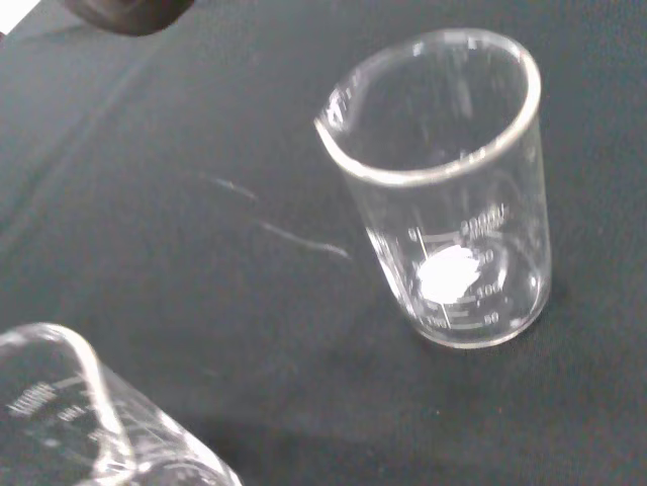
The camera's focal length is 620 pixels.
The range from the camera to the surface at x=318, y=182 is 34.7 centimetres.
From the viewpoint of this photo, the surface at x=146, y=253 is 35.8 centimetres away.
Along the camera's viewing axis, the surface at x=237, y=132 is 40.8 centimetres out.
